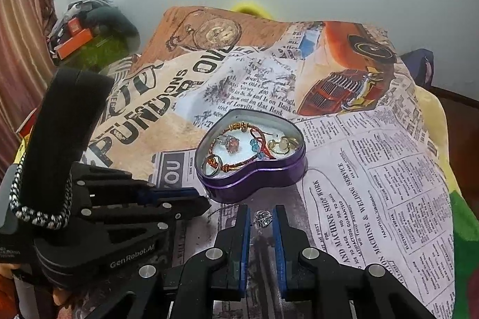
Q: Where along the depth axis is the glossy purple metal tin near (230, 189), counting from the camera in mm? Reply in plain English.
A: Looks like 174 millimeters.
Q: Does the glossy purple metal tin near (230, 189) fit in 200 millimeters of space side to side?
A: Yes
